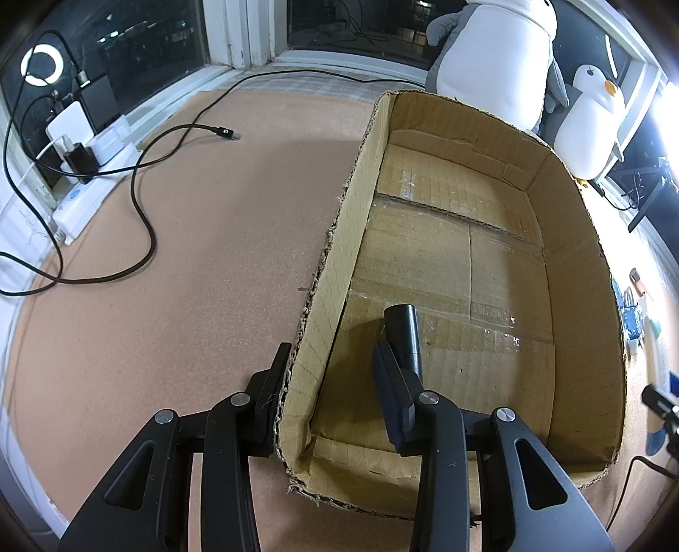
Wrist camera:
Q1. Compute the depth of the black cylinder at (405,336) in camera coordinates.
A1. 11.6 centimeters

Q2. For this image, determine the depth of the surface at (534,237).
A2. 17.2 centimeters

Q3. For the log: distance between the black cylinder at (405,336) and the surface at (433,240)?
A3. 7.9 centimeters

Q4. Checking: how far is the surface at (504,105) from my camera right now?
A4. 21.6 centimeters

